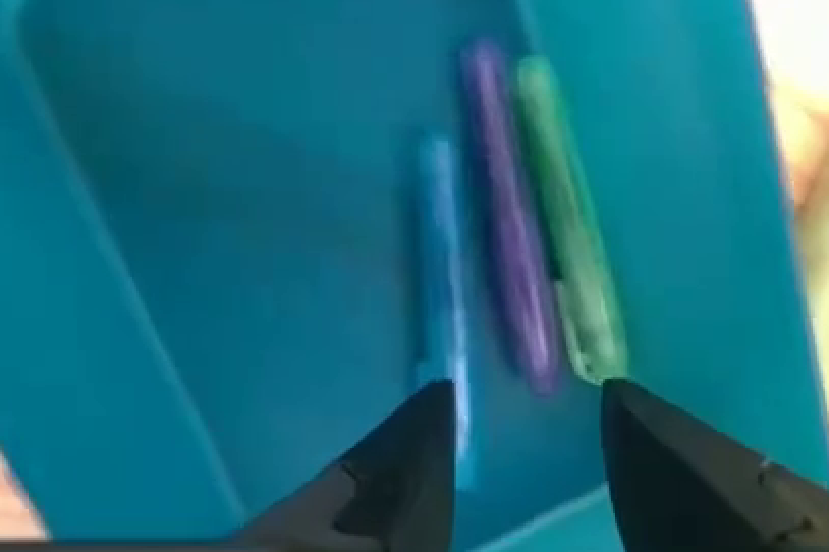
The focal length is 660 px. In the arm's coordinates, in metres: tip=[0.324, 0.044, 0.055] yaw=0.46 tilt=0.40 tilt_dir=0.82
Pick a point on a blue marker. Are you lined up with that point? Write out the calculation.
Blue marker: at (443, 294)
Spot straight below the gripper: (420, 324)
Offset right in the image ≈ 0.005 m
Offset up in the image ≈ 0.008 m
Image right, in the arm's axes = (cos(yaw), sin(yaw)) = (cos(0.46), sin(0.46)) = (0.896, 0.444)
Image up, in the arm's axes = (-sin(yaw), cos(yaw)) = (-0.444, 0.896)
Move = offset right × image right + offset up × image up = 0.005 × (0.896, 0.444) + 0.008 × (-0.444, 0.896) = (0.001, 0.009) m
Goal = tip + move = (0.324, 0.044) + (0.001, 0.009) = (0.325, 0.053) m
Distance to move = √(0.001² + 0.009²) = 0.009 m
Lined up (within 0.02 m)? 0.009 < 0.02, so yes
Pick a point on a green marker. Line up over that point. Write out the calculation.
Green marker: at (567, 223)
Spot straight below the gripper: (420, 324)
Offset right in the image ≈ 0.035 m
Offset up in the image ≈ 0.025 m
Image right, in the arm's axes = (cos(yaw), sin(yaw)) = (cos(0.46), sin(0.46)) = (0.896, 0.444)
Image up, in the arm's axes = (-sin(yaw), cos(yaw)) = (-0.444, 0.896)
Move = offset right × image right + offset up × image up = 0.035 × (0.896, 0.444) + 0.025 × (-0.444, 0.896) = (0.020, 0.038) m
Goal = tip + move = (0.324, 0.044) + (0.020, 0.038) = (0.344, 0.082) m
Distance to move = √(0.020² + 0.038²) = 0.043 m
Lined up before the move (within 0.02 m)? 0.043 ≥ 0.02, so no
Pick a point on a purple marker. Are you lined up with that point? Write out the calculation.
Purple marker: at (508, 212)
Spot straight below the gripper: (420, 324)
Offset right in the image ≈ 0.021 m
Offset up in the image ≈ 0.029 m
Image right, in the arm's axes = (cos(yaw), sin(yaw)) = (cos(0.46), sin(0.46)) = (0.896, 0.444)
Image up, in the arm's axes = (-sin(yaw), cos(yaw)) = (-0.444, 0.896)
Move = offset right × image right + offset up × image up = 0.021 × (0.896, 0.444) + 0.029 × (-0.444, 0.896) = (0.006, 0.035) m
Goal = tip + move = (0.324, 0.044) + (0.006, 0.035) = (0.330, 0.079) m
Distance to move = √(0.006² + 0.035²) = 0.036 m
Lined up (within 0.02 m)? 0.036 ≥ 0.02, so no
